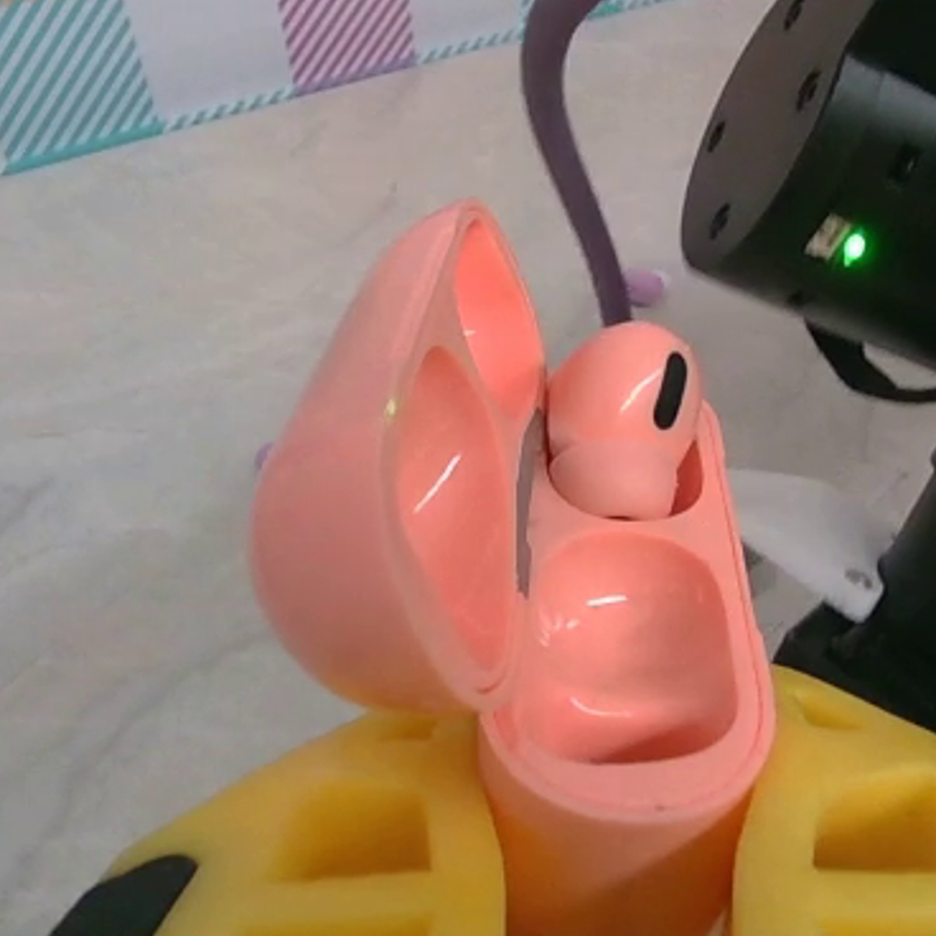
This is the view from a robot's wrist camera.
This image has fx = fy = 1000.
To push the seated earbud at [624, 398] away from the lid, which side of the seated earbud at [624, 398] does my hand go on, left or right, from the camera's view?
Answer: Left
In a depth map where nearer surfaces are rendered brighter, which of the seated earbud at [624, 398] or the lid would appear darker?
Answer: The seated earbud
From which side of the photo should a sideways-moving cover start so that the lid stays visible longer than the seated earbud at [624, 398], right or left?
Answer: Right
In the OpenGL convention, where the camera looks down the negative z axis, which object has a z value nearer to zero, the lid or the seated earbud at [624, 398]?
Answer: The lid
